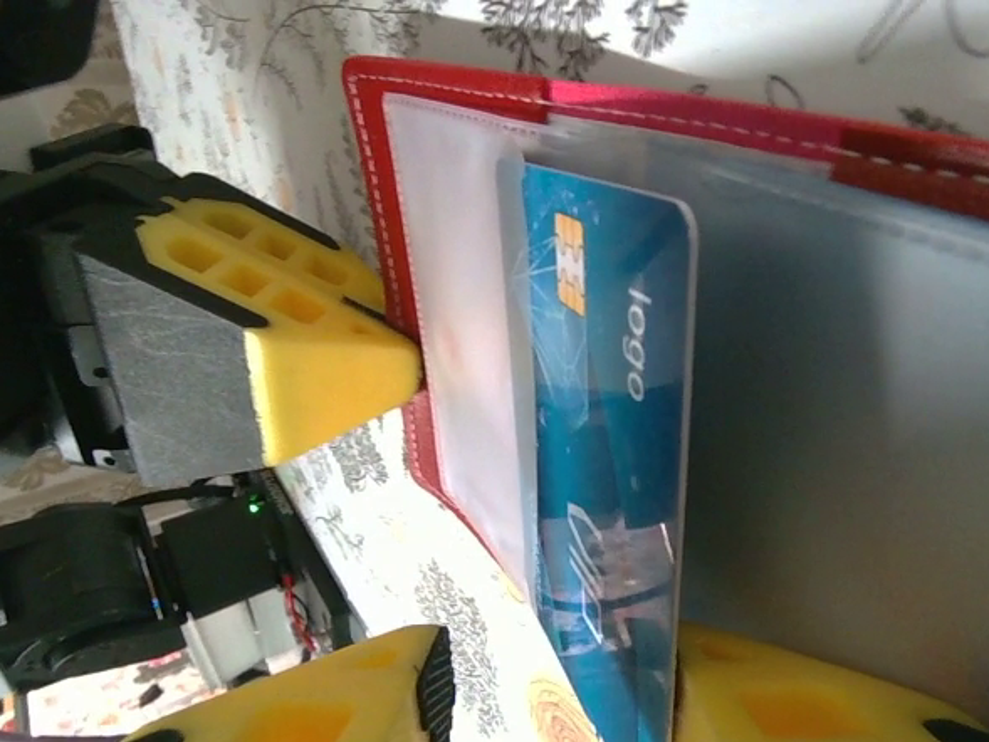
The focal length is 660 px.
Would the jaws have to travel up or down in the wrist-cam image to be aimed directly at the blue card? Judging by the wrist camera, the tool tip reaches alignment with the blue card by moving up.
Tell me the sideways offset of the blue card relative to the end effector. The left/right displacement of the blue card relative to the tool tip is 0.6 centimeters right.
